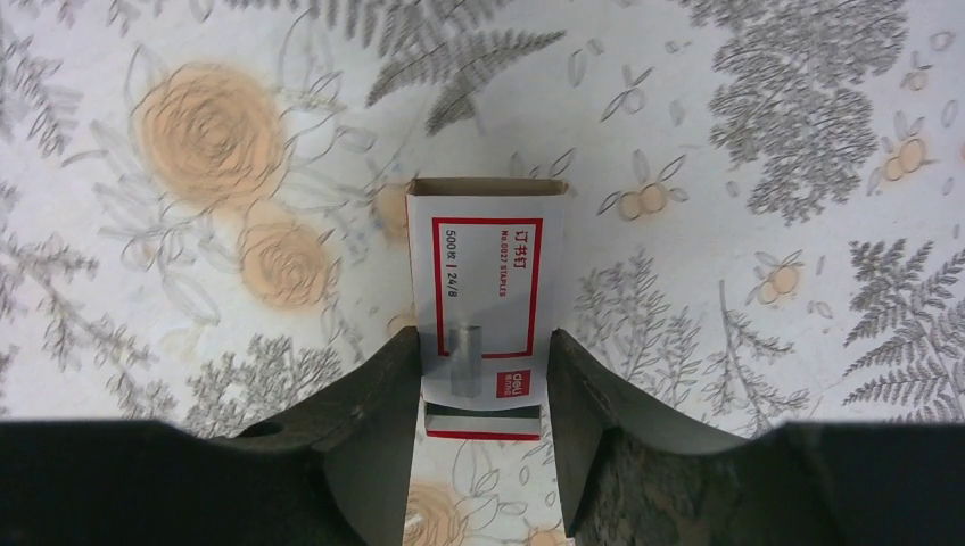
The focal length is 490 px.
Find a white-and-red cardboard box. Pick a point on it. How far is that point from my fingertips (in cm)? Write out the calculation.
Where the fingertips would meet: at (484, 339), depth ≈ 14.9 cm
White-and-red cardboard box: at (484, 221), depth ≈ 11.9 cm
Forward = object depth − fingertip depth = 11.9 − 14.9 = -3.0 cm
Right of the fingertips ≈ 0.0 cm
Down from the fingertips ≈ -3.2 cm
Distance = √(forward² + right² + down²) = √((-3.0)² + 0.0² + (-3.2)²) = 4.4 cm
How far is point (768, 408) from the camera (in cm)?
18.8
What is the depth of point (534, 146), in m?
0.15
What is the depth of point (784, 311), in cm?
17.8
